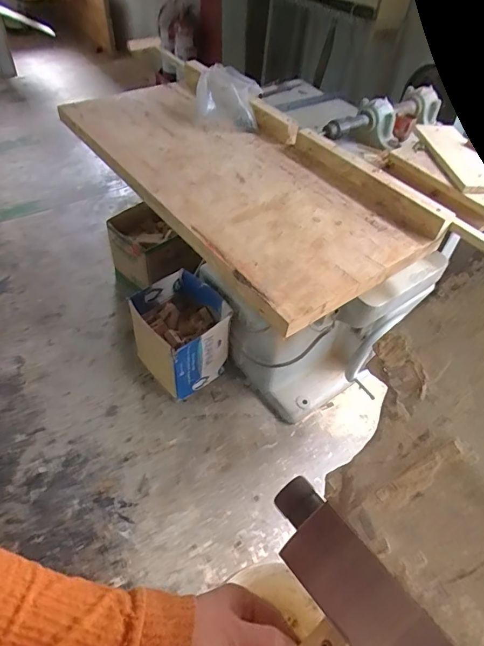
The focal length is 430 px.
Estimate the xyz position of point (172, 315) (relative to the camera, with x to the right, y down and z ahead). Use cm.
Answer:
(-24.0, -2.7, 148.8)

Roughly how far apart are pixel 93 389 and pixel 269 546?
0.787 meters

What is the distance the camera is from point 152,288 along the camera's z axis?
1462 mm

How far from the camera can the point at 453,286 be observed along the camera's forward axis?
0.379 metres

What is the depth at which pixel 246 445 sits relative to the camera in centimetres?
143.7

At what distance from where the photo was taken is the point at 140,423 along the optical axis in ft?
4.821

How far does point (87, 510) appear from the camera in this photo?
4.130ft

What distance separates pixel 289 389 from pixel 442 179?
822 mm

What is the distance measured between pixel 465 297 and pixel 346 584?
258mm

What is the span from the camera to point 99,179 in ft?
8.076

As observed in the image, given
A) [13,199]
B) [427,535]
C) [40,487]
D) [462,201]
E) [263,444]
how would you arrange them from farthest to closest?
[13,199]
[263,444]
[40,487]
[462,201]
[427,535]

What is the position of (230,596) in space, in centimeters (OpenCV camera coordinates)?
(-0.9, 23.5, 37.2)

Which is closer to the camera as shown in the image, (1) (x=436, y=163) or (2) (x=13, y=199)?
(1) (x=436, y=163)

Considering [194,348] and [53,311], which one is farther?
[53,311]

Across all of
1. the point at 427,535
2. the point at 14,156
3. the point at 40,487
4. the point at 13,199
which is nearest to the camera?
the point at 427,535

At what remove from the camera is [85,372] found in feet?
5.158

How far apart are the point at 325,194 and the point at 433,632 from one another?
2.778 feet

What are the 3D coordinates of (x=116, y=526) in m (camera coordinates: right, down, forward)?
(-0.359, 0.581, 1.234)

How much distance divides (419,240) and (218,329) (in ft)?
2.248

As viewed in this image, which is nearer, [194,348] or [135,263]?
[194,348]

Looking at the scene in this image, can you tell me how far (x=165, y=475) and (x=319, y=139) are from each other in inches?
41.73

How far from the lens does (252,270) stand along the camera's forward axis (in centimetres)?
80.3

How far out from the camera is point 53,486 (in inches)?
50.92
